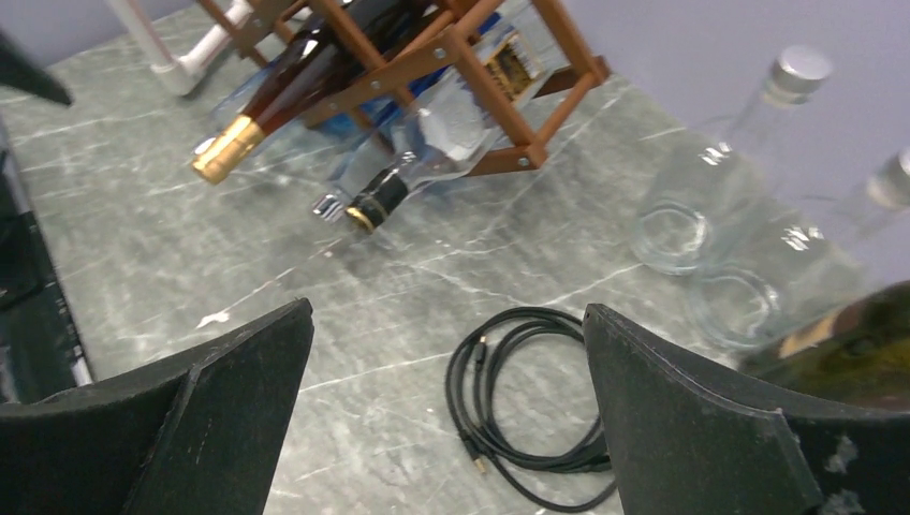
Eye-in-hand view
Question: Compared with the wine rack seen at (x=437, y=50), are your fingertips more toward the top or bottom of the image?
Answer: The fingertips are nearer the bottom of the image than the wine rack seen at (x=437, y=50).

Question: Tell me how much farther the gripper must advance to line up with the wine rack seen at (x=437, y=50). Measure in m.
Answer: Approx. 0.242 metres.

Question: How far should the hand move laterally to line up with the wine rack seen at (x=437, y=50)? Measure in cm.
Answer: Roughly 1.4 centimetres to the left for the wine rack seen at (x=437, y=50).

